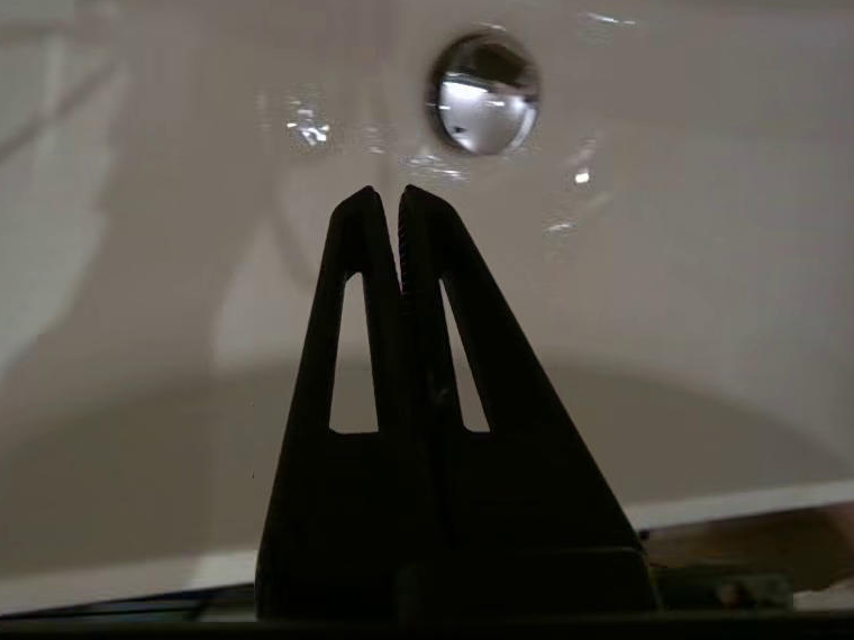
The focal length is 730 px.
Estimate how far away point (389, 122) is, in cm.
37.1
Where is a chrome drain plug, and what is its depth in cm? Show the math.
Location: (484, 91)
Opposite edges: (477, 157), (490, 33)
Span in the image = sqrt((490 - 477)^2 + (157 - 33)^2) = 125 px
True span ≈ 6.6 cm
Depth = focal length * true span / span in the image = 730 * 6.6 / 125 = 38.5 cm
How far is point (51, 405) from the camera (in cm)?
30.1
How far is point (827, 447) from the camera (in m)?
0.478
